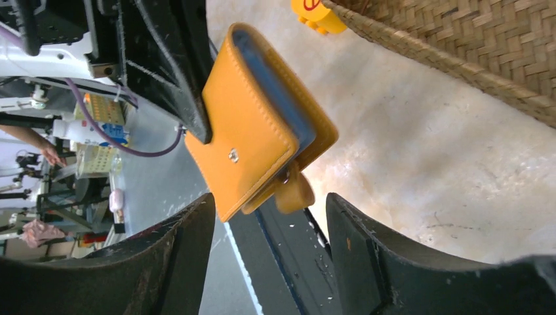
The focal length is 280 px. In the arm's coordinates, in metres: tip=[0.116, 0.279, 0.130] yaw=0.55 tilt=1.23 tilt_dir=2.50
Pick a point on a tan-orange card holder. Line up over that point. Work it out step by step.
Tan-orange card holder: at (250, 167)
Going straight down, the gripper lands at: (284, 199)
Error right in the picture ≈ -0.004 m
Error up in the picture ≈ 0.016 m
Picture right, in the arm's axes = (cos(yaw), sin(yaw)) = (cos(0.55), sin(0.55)) = (0.853, 0.523)
Picture up, in the arm's axes = (-sin(yaw), cos(yaw)) = (-0.523, 0.853)
Move = error right × picture right + error up × picture up = -0.004 × (0.853, 0.523) + 0.016 × (-0.523, 0.853) = (-0.012, 0.012) m
Target = tip + move = (0.116, 0.279) + (-0.012, 0.012) = (0.104, 0.291) m
Distance to move = √((-0.012)² + 0.012²) = 0.017 m
Lined up already (within 0.02 m)? 0.017 < 0.02, so yes
